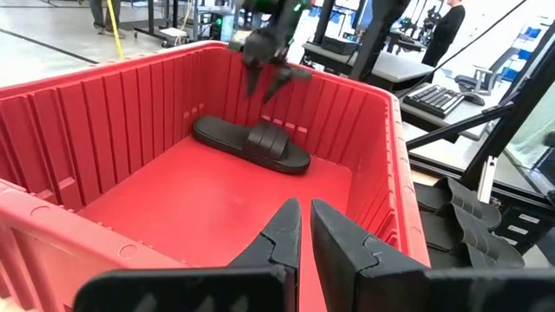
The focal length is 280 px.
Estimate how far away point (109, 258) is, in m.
0.168
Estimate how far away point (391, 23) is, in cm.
65.8
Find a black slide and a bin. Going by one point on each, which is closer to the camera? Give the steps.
Black slide: at (261, 144), depth ≈ 60.2 cm
Bin: at (127, 198), depth ≈ 45.5 cm
Comparison: 45.5 < 60.2
Closer: bin
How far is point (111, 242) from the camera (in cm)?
17.6
